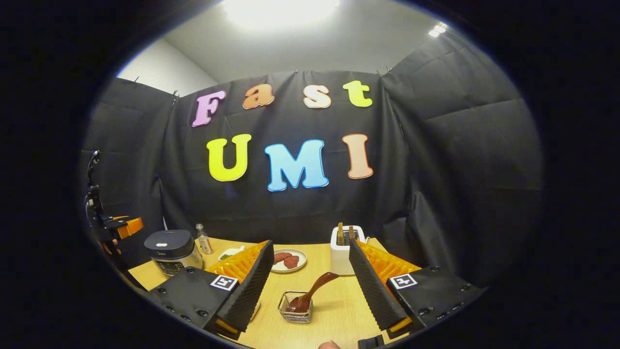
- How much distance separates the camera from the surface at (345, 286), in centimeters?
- about 38.9 cm
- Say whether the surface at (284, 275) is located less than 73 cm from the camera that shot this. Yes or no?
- yes
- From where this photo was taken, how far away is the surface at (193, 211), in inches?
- about 32.6 in
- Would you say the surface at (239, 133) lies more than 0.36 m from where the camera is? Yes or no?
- yes
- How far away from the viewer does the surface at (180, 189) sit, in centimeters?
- about 80.9 cm
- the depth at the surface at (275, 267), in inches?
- about 21.3 in
